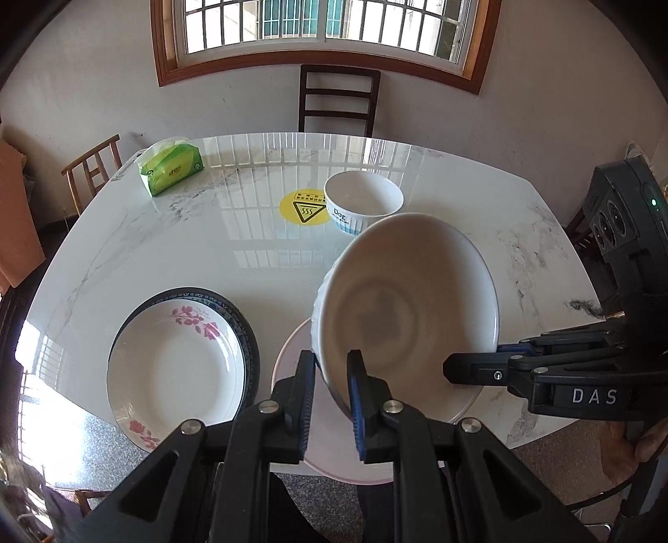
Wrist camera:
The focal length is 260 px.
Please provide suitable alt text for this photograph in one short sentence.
Black grippers hold a tilted white bowl over a marble-patterned table set with other dishes and a green tissue pack.
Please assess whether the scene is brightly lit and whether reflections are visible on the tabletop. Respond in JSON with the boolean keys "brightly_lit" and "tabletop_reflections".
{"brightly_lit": true, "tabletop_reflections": true}
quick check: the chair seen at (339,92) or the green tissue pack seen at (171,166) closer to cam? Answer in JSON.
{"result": "green tissue pack"}
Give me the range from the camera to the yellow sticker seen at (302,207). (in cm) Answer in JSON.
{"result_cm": 39.4}
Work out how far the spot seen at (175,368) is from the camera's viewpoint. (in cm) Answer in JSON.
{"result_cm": 22.7}
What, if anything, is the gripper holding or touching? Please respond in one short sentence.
The gripper is holding a large white bowl that is tilted towards the camera.
